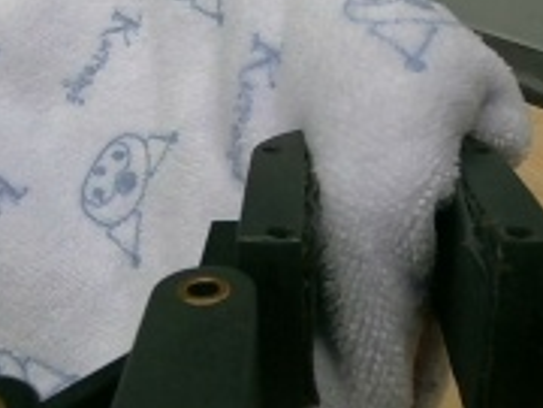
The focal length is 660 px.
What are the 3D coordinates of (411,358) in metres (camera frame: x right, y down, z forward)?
(0.019, 0.021, 0.090)

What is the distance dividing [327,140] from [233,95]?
28 millimetres

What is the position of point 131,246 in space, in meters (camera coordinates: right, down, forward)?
(-0.023, 0.007, 0.111)

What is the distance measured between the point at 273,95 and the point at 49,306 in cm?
5.0

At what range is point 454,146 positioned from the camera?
9.1 centimetres

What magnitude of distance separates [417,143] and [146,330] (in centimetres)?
4.4

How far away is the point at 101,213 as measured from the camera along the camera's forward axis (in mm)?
118

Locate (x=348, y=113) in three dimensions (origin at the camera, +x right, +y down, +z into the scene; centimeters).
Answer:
(1.1, -1.3, 9.2)

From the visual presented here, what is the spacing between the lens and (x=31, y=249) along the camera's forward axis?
0.385 ft

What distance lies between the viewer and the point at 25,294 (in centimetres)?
11.3

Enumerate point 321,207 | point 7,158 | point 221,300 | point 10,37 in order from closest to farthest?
1. point 221,300
2. point 321,207
3. point 7,158
4. point 10,37

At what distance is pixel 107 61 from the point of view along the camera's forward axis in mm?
141

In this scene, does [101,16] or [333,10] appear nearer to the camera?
[333,10]

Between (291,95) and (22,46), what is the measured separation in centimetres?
7.6

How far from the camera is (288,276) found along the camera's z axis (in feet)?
0.25

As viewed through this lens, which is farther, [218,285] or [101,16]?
[101,16]

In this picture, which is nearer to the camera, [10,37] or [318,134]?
[318,134]

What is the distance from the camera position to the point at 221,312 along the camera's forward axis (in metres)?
0.07

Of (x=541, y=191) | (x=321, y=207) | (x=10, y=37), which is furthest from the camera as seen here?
(x=541, y=191)

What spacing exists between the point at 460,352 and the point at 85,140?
0.267 ft

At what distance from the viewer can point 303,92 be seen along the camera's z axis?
101mm

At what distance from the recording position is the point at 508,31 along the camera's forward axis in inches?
57.52
